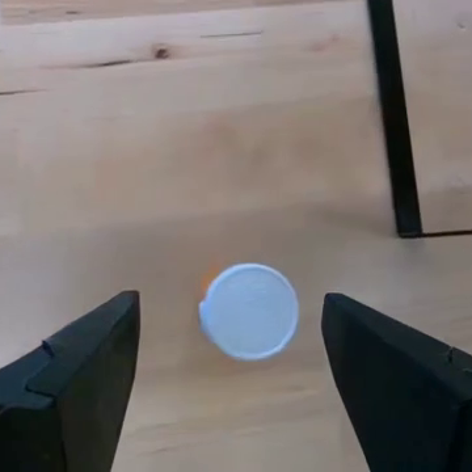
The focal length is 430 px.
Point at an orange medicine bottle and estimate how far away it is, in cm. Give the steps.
Pixel: (248, 311)
Endpoints: (216, 346), (285, 277)
Size in the image = √((285 - 216)² + (346 - 277)²) = 98 px
True size ≈ 2.7 cm
Distance = focal length · true size / size in the image = 430 · 2.7 / 98 = 11.8 cm
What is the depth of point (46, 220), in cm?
16.9
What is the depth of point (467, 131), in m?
0.185
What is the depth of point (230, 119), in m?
0.177
